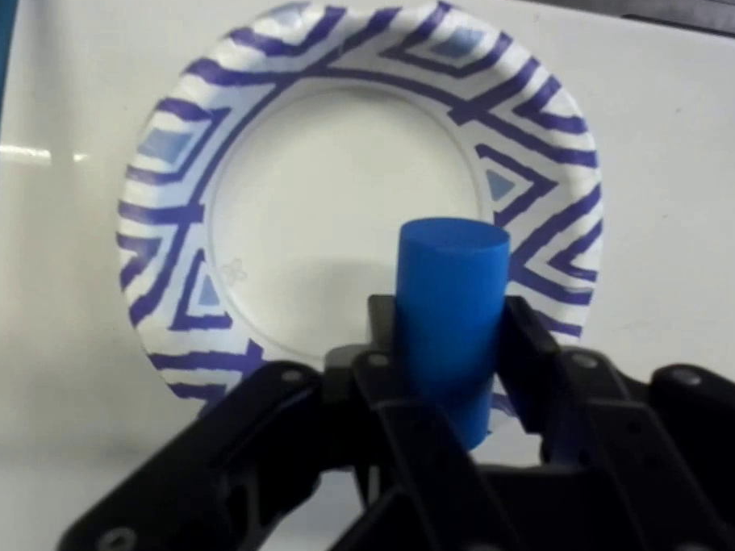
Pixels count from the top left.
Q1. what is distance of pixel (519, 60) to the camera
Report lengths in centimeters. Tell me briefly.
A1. Pixel (519, 60) is at a depth of 17.2 centimeters.

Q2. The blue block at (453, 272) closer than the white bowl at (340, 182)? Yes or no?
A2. yes

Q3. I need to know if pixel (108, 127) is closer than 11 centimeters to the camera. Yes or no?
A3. no

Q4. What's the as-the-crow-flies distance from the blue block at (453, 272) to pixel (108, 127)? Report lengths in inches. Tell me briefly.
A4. The estimated distance from pixel (108, 127) to the blue block at (453, 272) is 4.8 inches.

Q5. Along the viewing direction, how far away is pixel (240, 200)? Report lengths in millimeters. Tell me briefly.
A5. Seen from the camera, pixel (240, 200) lies at a depth of 203 millimeters.

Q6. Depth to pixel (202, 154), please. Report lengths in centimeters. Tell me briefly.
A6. From the lens, pixel (202, 154) is about 17.7 centimeters away.

